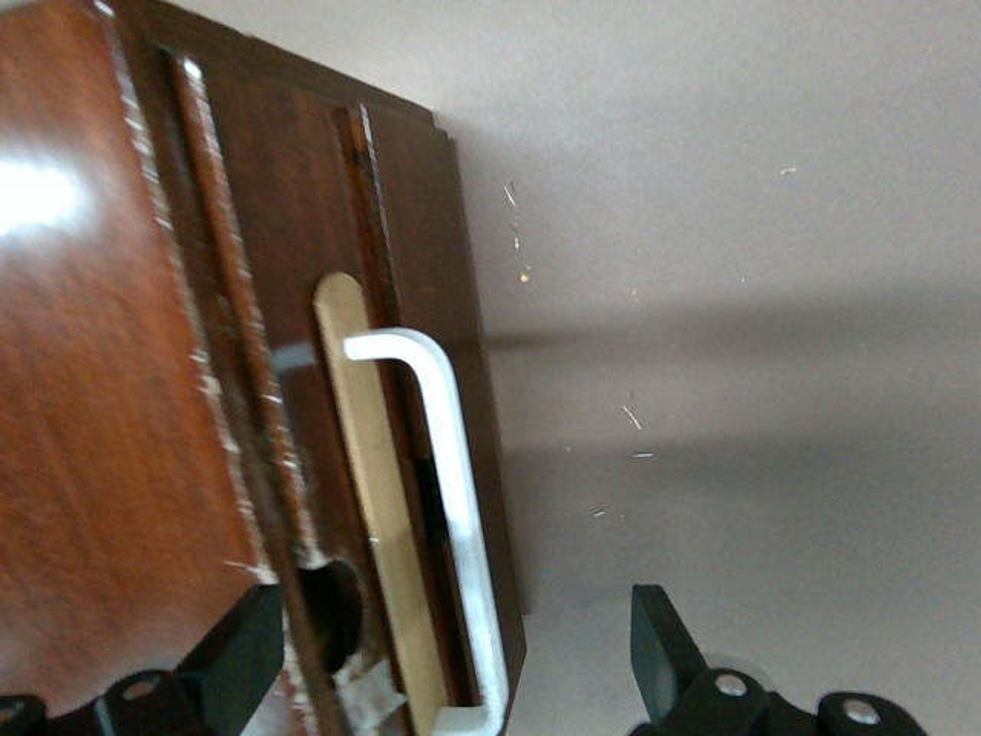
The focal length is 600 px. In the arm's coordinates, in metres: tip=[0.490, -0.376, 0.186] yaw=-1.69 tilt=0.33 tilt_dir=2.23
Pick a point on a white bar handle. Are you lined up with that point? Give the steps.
White bar handle: at (452, 506)
Going straight down, the gripper lands at: (555, 378)
Error right in the picture ~ -0.014 m
Error up in the picture ~ 0.005 m, ignoring height (the point only appears below the landing spot because of the viewpoint)
Picture right, in the arm's axes = (cos(yaw), sin(yaw)) = (cos(-1.69), sin(-1.69)) = (-0.119, -0.993)
Picture up, in the arm's axes = (-sin(yaw), cos(yaw)) = (0.993, -0.119)
Move = error right * picture right + error up * picture up = -0.014 * (-0.119, -0.993) + 0.005 * (0.993, -0.119) = (0.007, 0.013) m
New position = tip + move = (0.490, -0.376) + (0.007, 0.013) = (0.497, -0.363) m
Distance to move = sqrt(0.007**2 + 0.013**2) = 0.015 m
Lined up (within 0.02 m)? 0.015 < 0.02, so yes
